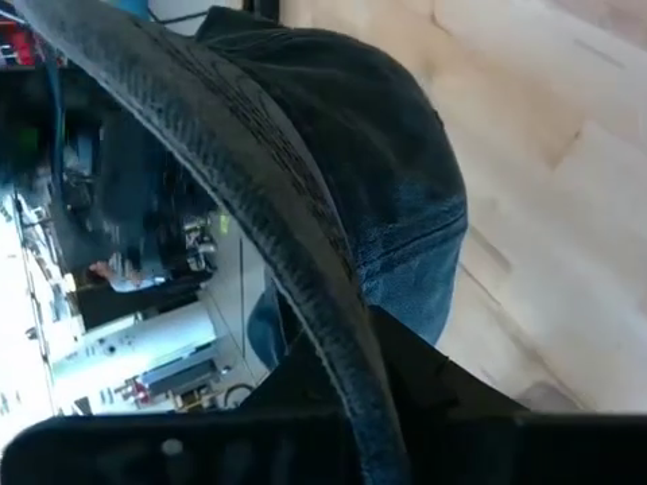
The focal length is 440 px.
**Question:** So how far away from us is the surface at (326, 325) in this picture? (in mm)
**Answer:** 66 mm

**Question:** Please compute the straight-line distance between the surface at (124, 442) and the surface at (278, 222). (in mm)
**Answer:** 36 mm

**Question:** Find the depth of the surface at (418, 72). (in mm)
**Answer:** 394 mm

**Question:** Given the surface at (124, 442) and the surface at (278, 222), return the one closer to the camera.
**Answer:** the surface at (124, 442)

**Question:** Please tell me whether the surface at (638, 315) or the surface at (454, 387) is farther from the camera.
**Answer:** the surface at (638, 315)

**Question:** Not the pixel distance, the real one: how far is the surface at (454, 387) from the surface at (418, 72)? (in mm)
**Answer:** 378 mm

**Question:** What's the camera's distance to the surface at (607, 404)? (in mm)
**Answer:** 328 mm

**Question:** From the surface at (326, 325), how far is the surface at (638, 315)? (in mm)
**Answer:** 308 mm

